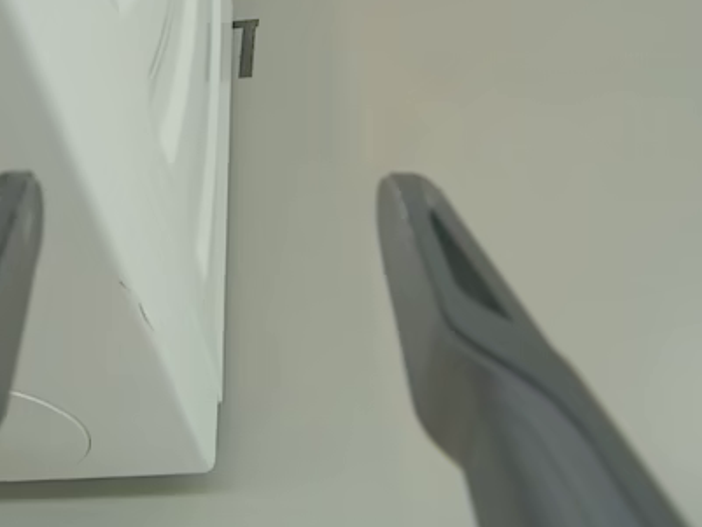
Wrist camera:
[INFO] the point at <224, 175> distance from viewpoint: 0.602 metres
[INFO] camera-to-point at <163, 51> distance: 0.424 metres
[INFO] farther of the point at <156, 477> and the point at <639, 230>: the point at <639, 230>
